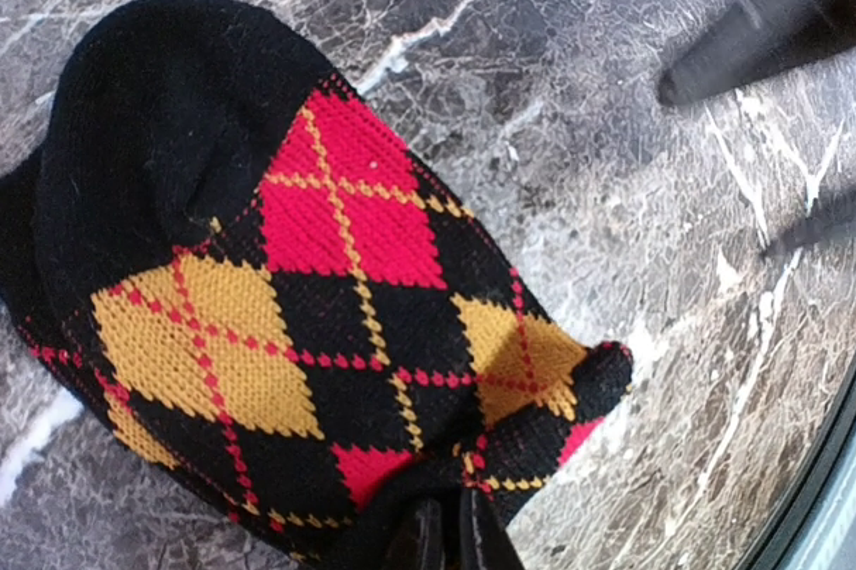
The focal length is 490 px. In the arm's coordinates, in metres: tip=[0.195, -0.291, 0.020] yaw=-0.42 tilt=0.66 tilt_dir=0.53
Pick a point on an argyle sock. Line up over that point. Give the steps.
Argyle sock: at (240, 268)
Spot straight below the gripper: (424, 486)
Offset right in the picture ≈ -0.039 m
Offset up in the picture ≈ 0.048 m
Picture right, in the arm's axes = (cos(yaw), sin(yaw)) = (cos(-0.42), sin(-0.42)) = (0.913, -0.408)
Picture up, in the arm's axes = (-sin(yaw), cos(yaw)) = (0.408, 0.913)
Move = offset right * picture right + offset up * picture up = -0.039 * (0.913, -0.408) + 0.048 * (0.408, 0.913) = (-0.016, 0.060) m
Target = tip + move = (0.195, -0.291) + (-0.016, 0.060) = (0.179, -0.231) m
Distance to move = sqrt((-0.016)^2 + 0.060^2) = 0.062 m
Lined up before moving (within 0.02 m)? 0.062 >= 0.02, so no
